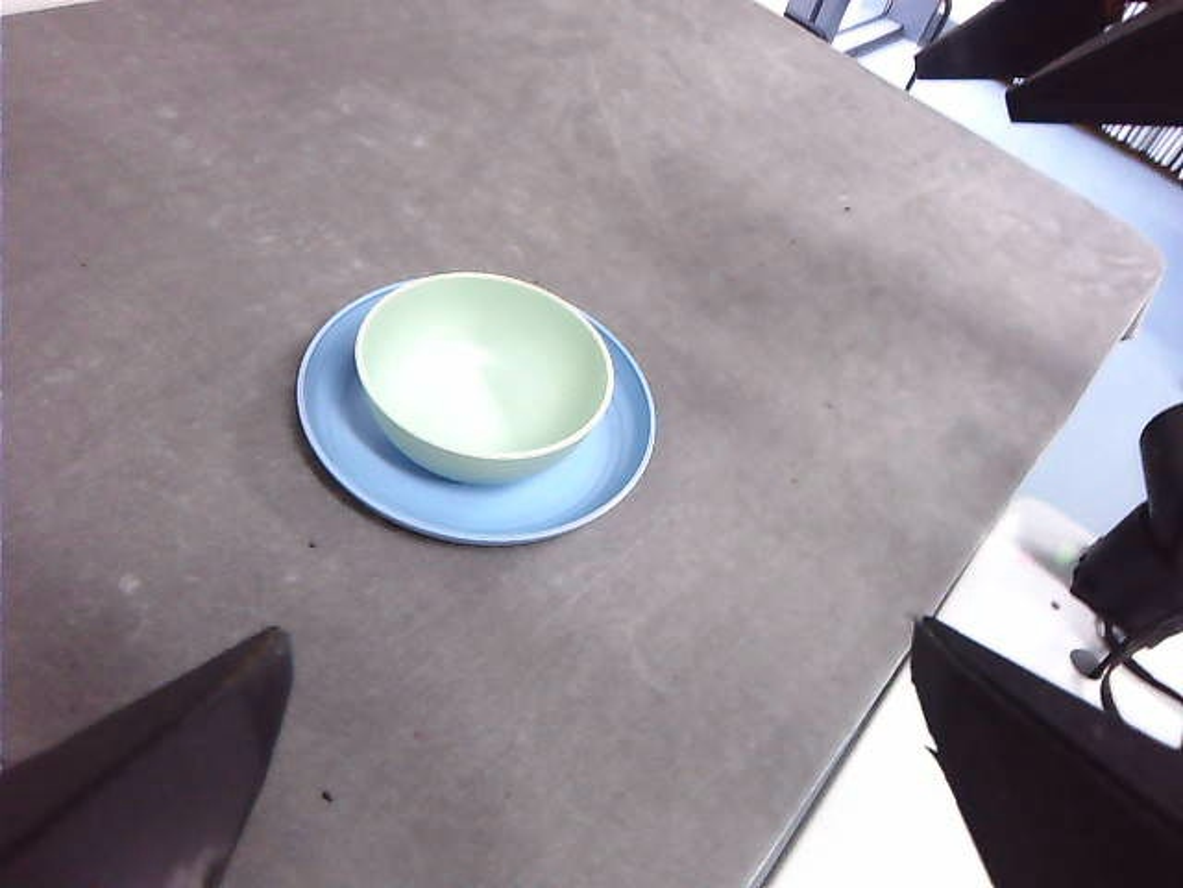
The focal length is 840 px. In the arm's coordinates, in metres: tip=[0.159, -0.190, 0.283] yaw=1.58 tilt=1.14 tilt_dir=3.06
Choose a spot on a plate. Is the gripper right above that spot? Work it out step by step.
Plate: pixel (592, 470)
Where the gripper would land: below the picture
Error right in the picture ≈ 0.040 m
Error up in the picture ≈ 0.261 m
Picture right, in the arm's axes = (cos(yaw), sin(yaw)) = (cos(1.58), sin(1.58)) = (-0.009, 1.000)
Picture up, in the arm's axes = (-sin(yaw), cos(yaw)) = (-1.000, -0.009)
Move = error right × picture right + error up × picture up = 0.040 × (-0.009, 1.000) + 0.261 × (-1.000, -0.009) = (-0.261, 0.038) m
Goal = tip + move = (0.159, -0.190) + (-0.261, 0.038) = (-0.102, -0.152) m
Distance to move = √((-0.261)² + 0.038²) = 0.264 m
Lined up (within 0.02 m)? 0.264 ≥ 0.02, so no
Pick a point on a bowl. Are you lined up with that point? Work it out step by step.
Bowl: pixel (485, 370)
Where the gripper would land: below the picture
Error right in the picture ≈ -0.028 m
Error up in the picture ≈ 0.326 m
Picture right, in the arm's axes = (cos(yaw), sin(yaw)) = (cos(1.58), sin(1.58)) = (-0.009, 1.000)
Picture up, in the arm's axes = (-sin(yaw), cos(yaw)) = (-1.000, -0.009)
Move = error right × picture right + error up × picture up = -0.028 × (-0.009, 1.000) + 0.326 × (-1.000, -0.009) = (-0.326, -0.031) m
Goal = tip + move = (0.159, -0.190) + (-0.326, -0.031) = (-0.167, -0.221) m
Distance to move = √((-0.326)² + (-0.031)²) = 0.327 m
Lined up (within 0.02 m)? 0.327 ≥ 0.02, so no
